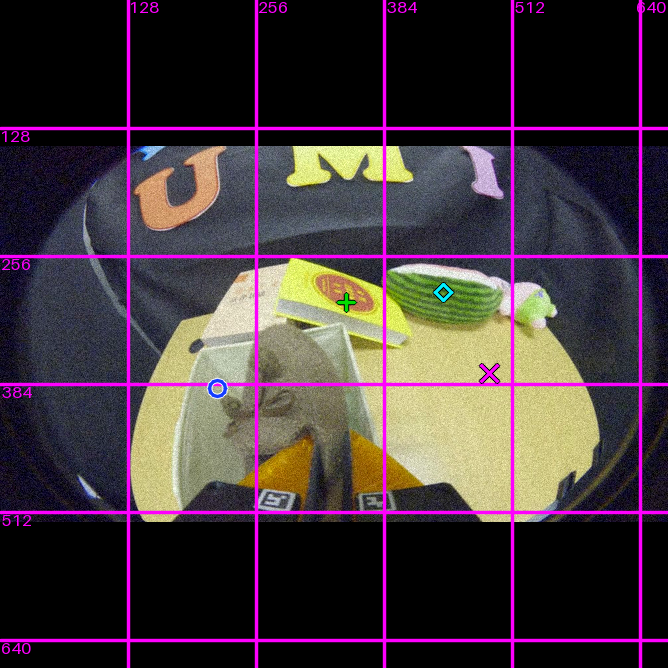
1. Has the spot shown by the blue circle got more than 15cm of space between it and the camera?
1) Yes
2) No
1
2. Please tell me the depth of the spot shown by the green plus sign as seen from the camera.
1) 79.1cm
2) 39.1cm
2
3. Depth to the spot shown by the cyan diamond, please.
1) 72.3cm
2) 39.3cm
2
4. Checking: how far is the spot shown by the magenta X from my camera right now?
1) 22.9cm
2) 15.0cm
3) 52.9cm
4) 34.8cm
4
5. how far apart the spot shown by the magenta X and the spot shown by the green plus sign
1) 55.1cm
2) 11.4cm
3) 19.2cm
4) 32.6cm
4
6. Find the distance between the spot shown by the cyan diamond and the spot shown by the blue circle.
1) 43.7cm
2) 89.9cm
1
